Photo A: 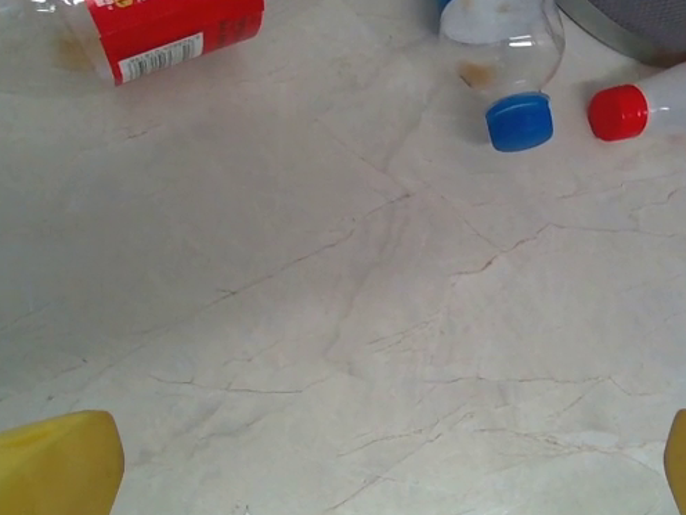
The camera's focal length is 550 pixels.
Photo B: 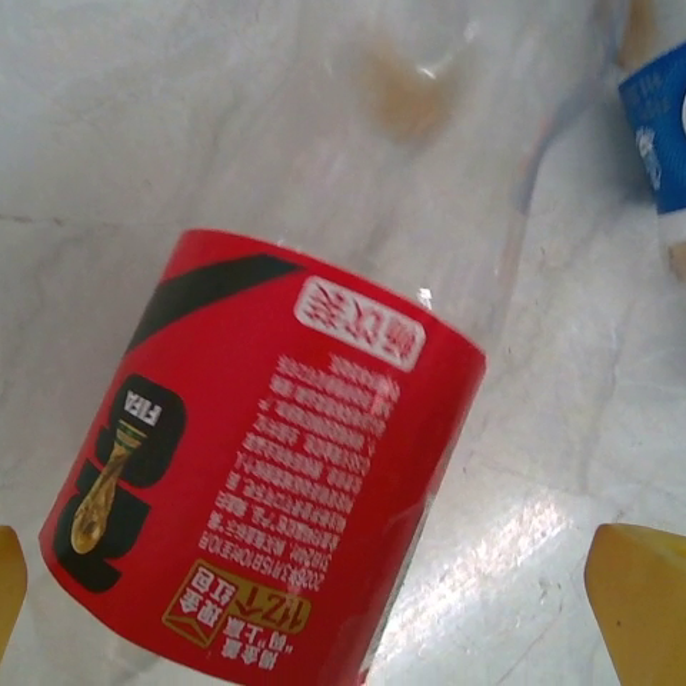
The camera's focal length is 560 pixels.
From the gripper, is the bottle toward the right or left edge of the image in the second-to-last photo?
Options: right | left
right
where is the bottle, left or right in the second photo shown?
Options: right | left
left
